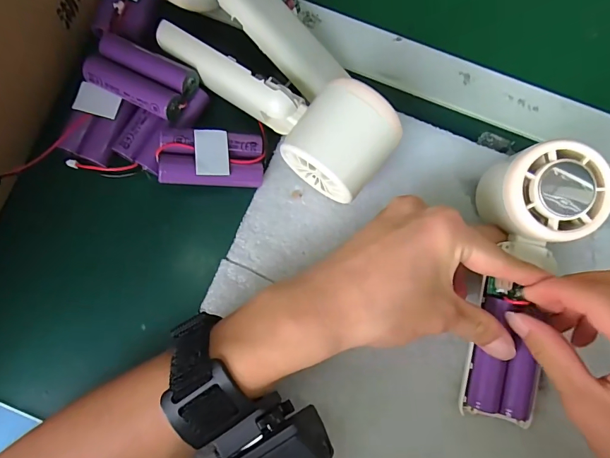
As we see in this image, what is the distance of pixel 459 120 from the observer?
0.293m

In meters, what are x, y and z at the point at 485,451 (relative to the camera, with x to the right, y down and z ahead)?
(0.109, 0.134, 0.239)

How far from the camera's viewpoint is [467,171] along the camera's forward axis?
0.273 meters

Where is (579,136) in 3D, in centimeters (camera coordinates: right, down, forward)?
(20.1, -6.7, 29.0)

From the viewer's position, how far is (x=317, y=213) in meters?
0.265

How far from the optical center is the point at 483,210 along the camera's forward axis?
0.871 feet

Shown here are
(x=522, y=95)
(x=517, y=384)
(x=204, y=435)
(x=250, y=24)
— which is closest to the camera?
(x=204, y=435)

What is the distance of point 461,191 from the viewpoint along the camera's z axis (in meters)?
0.271

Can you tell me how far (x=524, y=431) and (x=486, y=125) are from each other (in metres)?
0.205

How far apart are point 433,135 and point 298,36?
0.114 meters

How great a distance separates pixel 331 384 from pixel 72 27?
28.8 centimetres

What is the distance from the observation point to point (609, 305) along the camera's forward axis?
18.3 centimetres

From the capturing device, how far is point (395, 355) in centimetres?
24.9

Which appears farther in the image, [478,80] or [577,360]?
[478,80]

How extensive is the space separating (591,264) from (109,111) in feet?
1.100

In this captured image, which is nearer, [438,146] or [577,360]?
[577,360]

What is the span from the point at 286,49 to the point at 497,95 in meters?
0.160

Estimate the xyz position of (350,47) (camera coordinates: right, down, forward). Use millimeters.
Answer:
(34, -137, 299)

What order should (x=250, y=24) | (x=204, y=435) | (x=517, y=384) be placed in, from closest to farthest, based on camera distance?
(x=204, y=435) → (x=517, y=384) → (x=250, y=24)

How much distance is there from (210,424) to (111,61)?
0.741 ft

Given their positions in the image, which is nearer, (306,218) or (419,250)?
(419,250)

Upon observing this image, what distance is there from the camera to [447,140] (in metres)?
0.275

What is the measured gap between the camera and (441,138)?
0.275 metres
